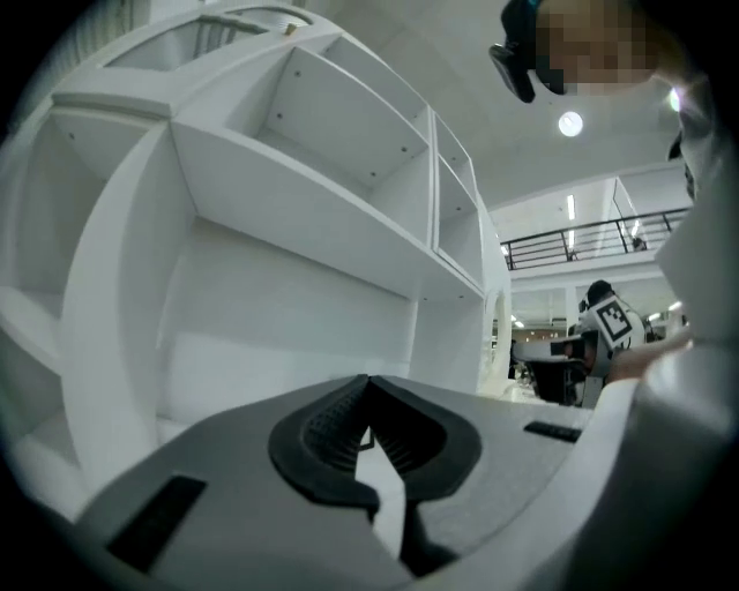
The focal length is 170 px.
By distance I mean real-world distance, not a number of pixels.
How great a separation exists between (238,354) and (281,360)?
9.5cm

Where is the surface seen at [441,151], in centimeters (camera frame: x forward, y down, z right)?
(57.6, -58.9, 30.3)

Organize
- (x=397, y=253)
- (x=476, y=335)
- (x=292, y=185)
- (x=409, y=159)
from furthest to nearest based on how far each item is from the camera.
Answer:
(x=476, y=335) > (x=409, y=159) > (x=397, y=253) > (x=292, y=185)

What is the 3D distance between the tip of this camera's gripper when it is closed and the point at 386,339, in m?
0.456

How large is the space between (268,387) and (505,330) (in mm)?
1847

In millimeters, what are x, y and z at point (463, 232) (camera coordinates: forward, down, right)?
(527, -205, 319)

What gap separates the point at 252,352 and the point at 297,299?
15.8 cm

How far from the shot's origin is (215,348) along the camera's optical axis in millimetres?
283

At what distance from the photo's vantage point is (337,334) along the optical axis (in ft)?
1.493

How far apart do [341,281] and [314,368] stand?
0.240m

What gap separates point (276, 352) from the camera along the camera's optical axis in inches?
14.15

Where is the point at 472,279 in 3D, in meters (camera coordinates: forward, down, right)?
(0.404, -0.034, 0.264)

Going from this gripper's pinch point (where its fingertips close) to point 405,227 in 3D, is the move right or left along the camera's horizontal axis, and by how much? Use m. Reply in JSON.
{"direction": "right", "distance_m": 0.065}

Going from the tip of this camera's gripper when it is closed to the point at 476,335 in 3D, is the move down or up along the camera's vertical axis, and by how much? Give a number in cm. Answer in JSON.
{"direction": "down", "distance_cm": 6.4}

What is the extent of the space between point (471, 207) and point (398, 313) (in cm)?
43.8

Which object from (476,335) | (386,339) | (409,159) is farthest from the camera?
(386,339)

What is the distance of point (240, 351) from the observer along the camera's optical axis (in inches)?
12.36

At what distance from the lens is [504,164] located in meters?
3.231

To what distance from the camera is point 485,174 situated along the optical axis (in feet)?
12.211

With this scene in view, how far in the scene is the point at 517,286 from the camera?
355.2cm

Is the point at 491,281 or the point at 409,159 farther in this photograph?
the point at 491,281

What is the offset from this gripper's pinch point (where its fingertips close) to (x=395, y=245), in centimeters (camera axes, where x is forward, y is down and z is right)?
(13.9, -12.4, 3.1)

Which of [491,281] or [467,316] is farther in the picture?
[491,281]

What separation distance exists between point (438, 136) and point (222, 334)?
92.7cm

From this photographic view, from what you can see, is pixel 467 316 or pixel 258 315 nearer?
pixel 258 315

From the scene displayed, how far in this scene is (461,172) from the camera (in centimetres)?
58.3

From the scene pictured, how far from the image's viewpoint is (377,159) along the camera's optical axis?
406 mm
